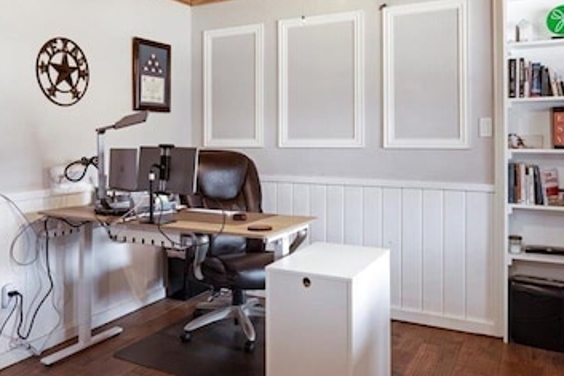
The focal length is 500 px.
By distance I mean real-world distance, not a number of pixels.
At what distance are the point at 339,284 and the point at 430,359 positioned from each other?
53.4 inches

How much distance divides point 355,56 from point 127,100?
5.54 feet

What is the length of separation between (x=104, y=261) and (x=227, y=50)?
6.41 ft

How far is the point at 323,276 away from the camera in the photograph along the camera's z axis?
203cm

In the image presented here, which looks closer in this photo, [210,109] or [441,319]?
[441,319]

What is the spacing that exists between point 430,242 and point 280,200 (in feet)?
3.68

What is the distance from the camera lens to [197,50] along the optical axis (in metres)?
4.21

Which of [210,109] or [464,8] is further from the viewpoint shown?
[210,109]

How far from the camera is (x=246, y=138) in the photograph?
13.5 ft

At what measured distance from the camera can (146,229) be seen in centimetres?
258

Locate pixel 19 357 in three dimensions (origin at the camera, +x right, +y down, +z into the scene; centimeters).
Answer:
(-148, 95, 278)

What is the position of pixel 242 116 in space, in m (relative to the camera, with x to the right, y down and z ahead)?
(-0.34, -0.60, 4.11)

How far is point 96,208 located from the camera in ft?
9.23

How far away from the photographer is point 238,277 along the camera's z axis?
2922mm

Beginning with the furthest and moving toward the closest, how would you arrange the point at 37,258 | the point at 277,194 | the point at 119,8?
the point at 277,194, the point at 119,8, the point at 37,258

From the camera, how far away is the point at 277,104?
3960 mm

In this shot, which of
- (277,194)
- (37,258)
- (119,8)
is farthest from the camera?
(277,194)

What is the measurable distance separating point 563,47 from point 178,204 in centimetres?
255

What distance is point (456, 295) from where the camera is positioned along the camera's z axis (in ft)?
11.4

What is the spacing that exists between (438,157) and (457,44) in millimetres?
751

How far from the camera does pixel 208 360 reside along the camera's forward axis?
2874 millimetres

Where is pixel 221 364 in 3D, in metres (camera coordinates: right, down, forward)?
(-0.35, 0.95, 2.84)
